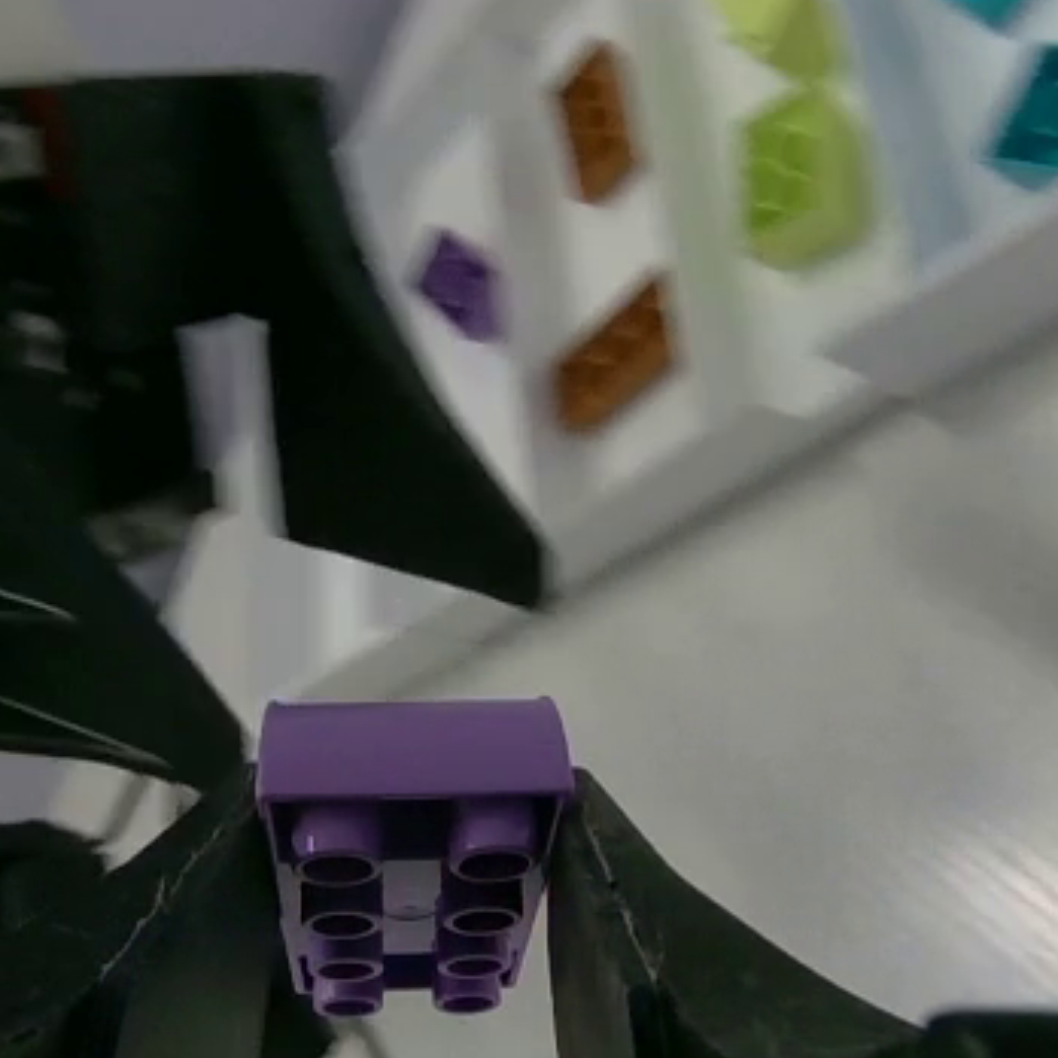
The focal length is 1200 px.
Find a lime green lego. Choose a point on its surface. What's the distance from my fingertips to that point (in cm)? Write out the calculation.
Where the fingertips would meet: pixel (415, 789), depth ≈ 14.9 cm
Lime green lego: pixel (804, 147), depth ≈ 36.3 cm
Ahead = object depth − fingertip depth = 36.3 − 14.9 = 21.4 cm
Right of the fingertips ≈ 11.1 cm
Down from the fingertips ≈ -16.9 cm
Straight-line distance = √(ahead² + right² + down²) = √(21.4² + 11.1² + (-16.9)²) = 29.4 cm
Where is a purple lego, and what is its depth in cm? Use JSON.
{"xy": [411, 816], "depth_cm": 12.8}
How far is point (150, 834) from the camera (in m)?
0.716
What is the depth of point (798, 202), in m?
0.361
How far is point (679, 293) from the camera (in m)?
0.385
